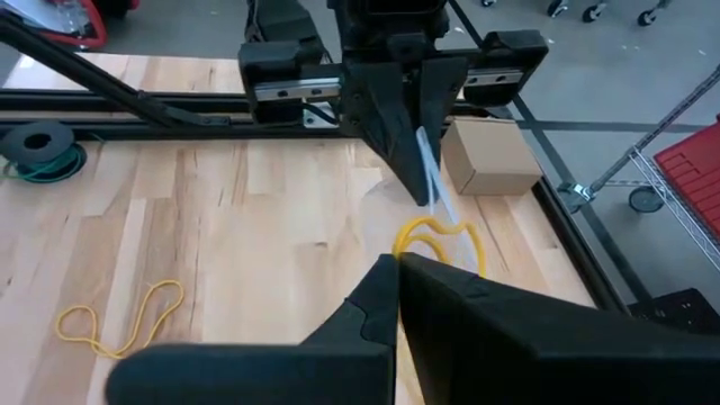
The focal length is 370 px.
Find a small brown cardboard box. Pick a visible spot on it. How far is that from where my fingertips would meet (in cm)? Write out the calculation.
Where the fingertips would meet: pixel (397, 266), depth ≈ 10.9 cm
Small brown cardboard box: pixel (493, 169), depth ≈ 48.3 cm
Forward = object depth - fingertip depth = 48.3 - 10.9 = 37.4 cm
Right of the fingertips ≈ 16.4 cm
Down from the fingertips ≈ -6.5 cm
Distance = √(forward² + right² + down²) = √(37.4² + 16.4² + (-6.5)²) = 41.4 cm
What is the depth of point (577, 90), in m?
2.176
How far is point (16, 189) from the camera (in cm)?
40.0
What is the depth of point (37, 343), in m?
0.318
